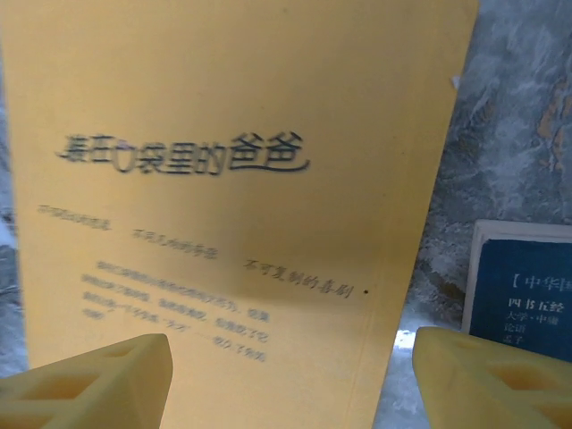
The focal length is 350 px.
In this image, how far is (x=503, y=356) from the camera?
0.073 meters

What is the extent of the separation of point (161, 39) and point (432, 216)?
9.8 cm

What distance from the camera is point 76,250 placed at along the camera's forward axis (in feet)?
0.468

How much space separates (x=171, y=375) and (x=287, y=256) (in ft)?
0.155

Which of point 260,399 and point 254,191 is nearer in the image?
point 254,191

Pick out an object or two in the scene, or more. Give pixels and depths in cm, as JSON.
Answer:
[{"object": "orange book", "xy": [223, 223], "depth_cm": 11.5}]

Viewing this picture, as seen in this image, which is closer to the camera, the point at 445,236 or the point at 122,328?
the point at 445,236

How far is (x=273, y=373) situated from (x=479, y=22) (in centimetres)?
12.3

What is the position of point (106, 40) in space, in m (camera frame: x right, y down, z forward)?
(-0.061, -0.058, 0.116)

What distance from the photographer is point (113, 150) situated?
127 mm

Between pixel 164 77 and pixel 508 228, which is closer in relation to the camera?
pixel 508 228

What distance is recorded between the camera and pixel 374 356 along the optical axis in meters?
0.112

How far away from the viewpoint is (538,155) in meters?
0.085

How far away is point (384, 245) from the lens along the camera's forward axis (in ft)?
0.330

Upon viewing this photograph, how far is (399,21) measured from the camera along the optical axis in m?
0.088

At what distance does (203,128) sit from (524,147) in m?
0.089

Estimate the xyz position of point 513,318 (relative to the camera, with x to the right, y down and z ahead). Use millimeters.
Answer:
(57, 26, 87)

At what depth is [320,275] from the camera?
0.358 ft
